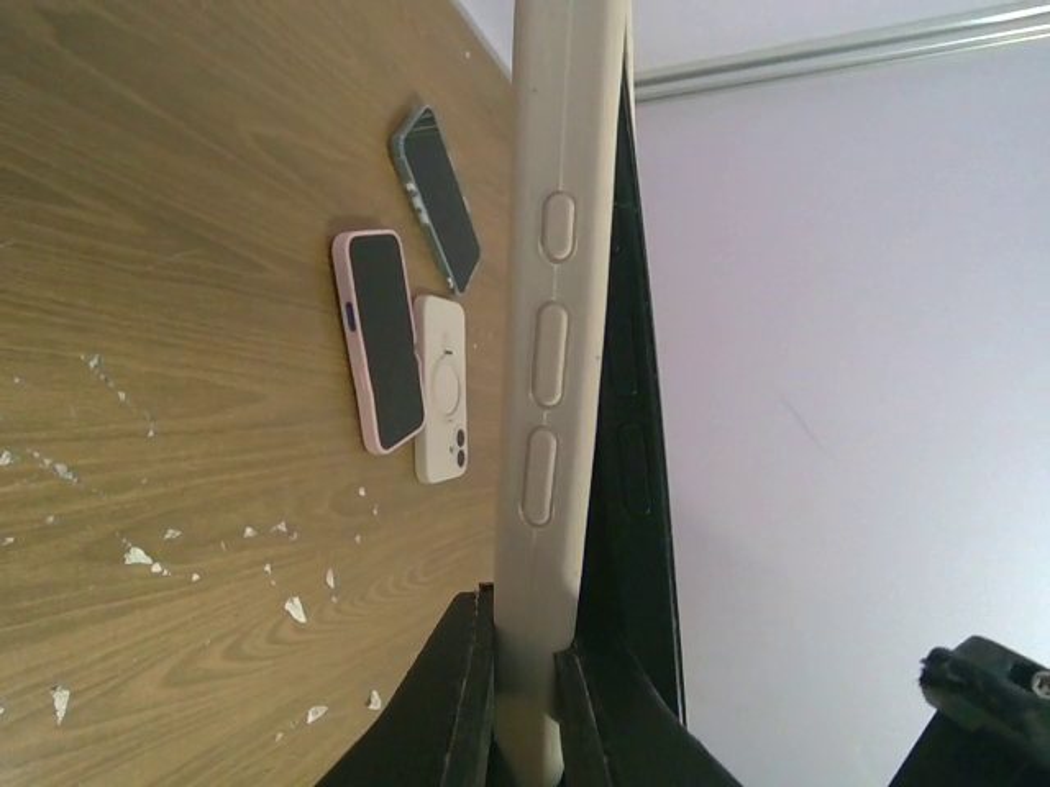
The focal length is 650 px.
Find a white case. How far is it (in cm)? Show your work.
Pixel: (438, 315)
Edges: (440, 299), (442, 480)
Span in the image = √((442 - 440)² + (480 - 299)²) = 181 px
Physical span ≈ 14.9 cm
Distance from the camera = focal length · physical span / span in the image = 650 · 14.9 / 181 = 53.5 cm
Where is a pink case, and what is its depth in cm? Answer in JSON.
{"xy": [340, 246], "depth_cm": 40.5}
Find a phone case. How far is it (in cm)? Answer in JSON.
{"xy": [399, 156], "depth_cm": 47.5}
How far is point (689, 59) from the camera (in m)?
0.745
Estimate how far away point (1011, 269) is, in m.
0.658
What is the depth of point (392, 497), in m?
0.475
